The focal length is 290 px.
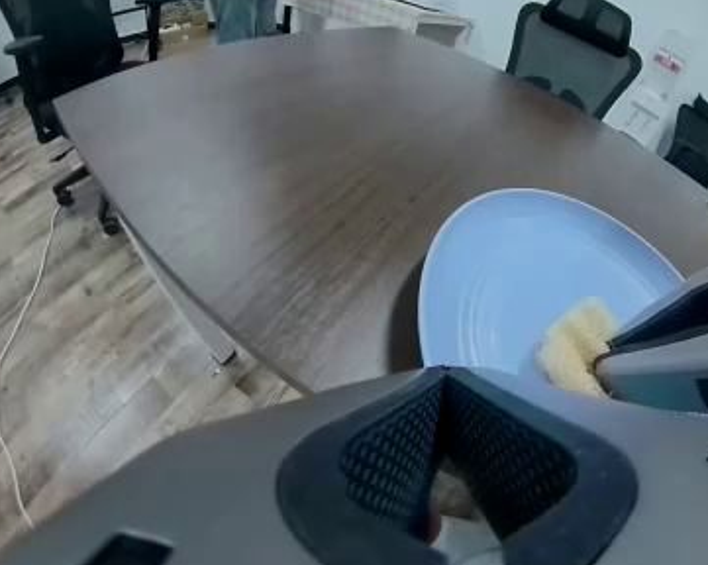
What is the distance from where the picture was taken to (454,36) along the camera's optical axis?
1.835 m

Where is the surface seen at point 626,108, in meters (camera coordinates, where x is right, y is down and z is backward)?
(1.949, -1.251, -1.325)

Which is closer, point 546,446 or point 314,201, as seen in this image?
point 546,446

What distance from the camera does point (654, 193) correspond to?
307 millimetres

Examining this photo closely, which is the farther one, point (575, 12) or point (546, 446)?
point (575, 12)

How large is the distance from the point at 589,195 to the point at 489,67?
0.509m

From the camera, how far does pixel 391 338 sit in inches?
6.51

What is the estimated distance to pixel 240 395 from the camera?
0.950 m

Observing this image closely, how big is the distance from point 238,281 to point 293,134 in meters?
0.161

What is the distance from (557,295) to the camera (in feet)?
0.598

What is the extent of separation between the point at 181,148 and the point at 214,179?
2.32 inches

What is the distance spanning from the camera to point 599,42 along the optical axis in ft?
1.988

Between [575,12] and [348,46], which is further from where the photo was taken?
[575,12]

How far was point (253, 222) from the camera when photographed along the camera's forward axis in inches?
7.94

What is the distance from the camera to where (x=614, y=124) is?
1451mm

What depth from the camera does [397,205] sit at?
0.224 metres

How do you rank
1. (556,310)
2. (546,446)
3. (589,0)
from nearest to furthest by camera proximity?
1. (546,446)
2. (556,310)
3. (589,0)

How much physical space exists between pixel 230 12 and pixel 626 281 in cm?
197.8

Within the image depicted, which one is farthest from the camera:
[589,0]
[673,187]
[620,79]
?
[620,79]

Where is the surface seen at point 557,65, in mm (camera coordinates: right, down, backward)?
(751, -841, -769)

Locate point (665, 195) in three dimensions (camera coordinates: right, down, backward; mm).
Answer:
(528, -133, -313)

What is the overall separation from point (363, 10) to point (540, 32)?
1149 mm

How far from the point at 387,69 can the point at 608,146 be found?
0.450 m
